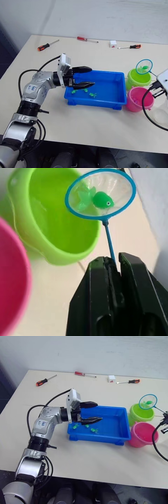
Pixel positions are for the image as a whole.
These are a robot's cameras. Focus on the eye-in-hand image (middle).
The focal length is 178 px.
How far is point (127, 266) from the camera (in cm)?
7.4
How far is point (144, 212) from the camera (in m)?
0.590
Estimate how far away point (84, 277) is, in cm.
7.2
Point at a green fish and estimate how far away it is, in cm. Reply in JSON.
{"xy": [100, 199], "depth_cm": 18.8}
